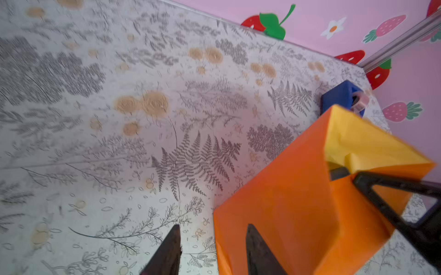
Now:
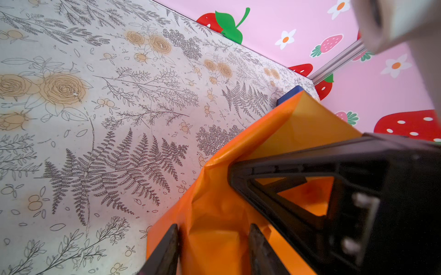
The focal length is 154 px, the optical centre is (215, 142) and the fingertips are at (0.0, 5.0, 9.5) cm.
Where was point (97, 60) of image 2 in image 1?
[172, 78]
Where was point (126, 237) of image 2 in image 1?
[203, 211]
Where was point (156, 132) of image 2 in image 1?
[216, 133]
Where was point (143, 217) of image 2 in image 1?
[212, 198]
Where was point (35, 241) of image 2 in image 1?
[152, 208]
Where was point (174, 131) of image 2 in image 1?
[229, 131]
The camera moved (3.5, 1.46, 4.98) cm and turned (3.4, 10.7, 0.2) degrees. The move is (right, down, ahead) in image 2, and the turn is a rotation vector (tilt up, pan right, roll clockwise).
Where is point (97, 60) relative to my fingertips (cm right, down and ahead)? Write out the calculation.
Match in image 1: (172, 78)
Lens distortion: small
Corrected for the turn = (172, 78) rotated by (-3.4, -10.7, -0.2) degrees = (140, 84)
Shift in x = 140 - 97 = 43 px
Pixels from centre = 140 - 215 = -75 px
Depth = (focal length * move right - pixels from centre * move ahead) / shift = (154 * 3.5 - (-75) * 4.98) / 43 = (539 - (-373.5)) / 43 = 912.5 / 43 = 21.2 cm
Right of the camera ≈ -16.2 cm
Down from the camera ≈ -10.6 cm
Offset = (right, down, depth) - fingertips = (-16.2, -10.6, 21.2) - (0.0, 5.0, 9.5) = (-16.2, -15.6, 11.7) cm
Between the fingers? no
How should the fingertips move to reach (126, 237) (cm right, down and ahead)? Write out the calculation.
Match in image 1: (203, 211)
Lens distortion: small
Corrected for the turn = (203, 211) rotated by (-3.4, -10.7, -0.2) degrees = (173, 225)
Shift in x = 173 - 126 = 47 px
Pixels from centre = 173 - 215 = -42 px
Depth = (focal length * move right - pixels from centre * move ahead) / shift = (154 * 3.5 - (-42) * 4.98) / 47 = (539 - (-209.16)) / 47 = 748.16 / 47 = 15.9 cm
Right of the camera ≈ -9.1 cm
Down from the camera ≈ 9.1 cm
Offset = (right, down, depth) - fingertips = (-9.1, 9.1, 15.9) - (0.0, 5.0, 9.5) = (-9.1, 4.1, 6.4) cm
Between the fingers? no
